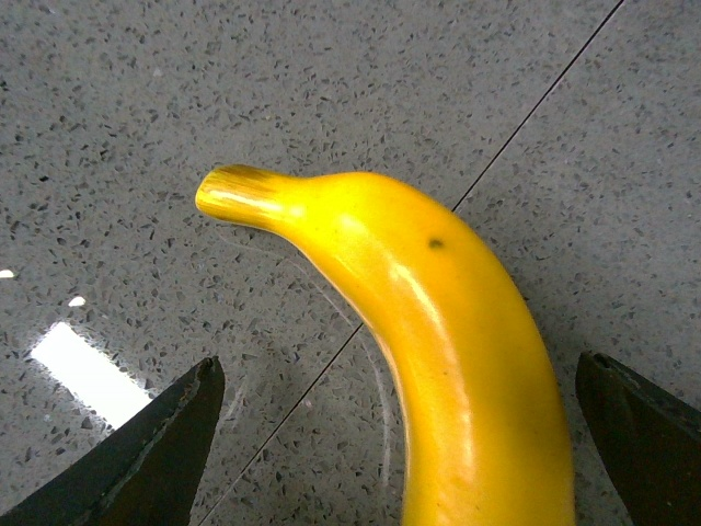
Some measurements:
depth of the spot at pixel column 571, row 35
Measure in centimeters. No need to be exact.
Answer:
around 16 centimeters
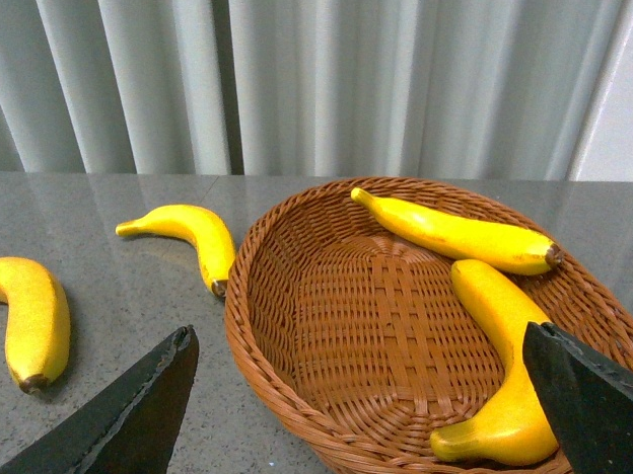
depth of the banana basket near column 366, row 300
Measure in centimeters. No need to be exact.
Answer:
around 35 centimeters
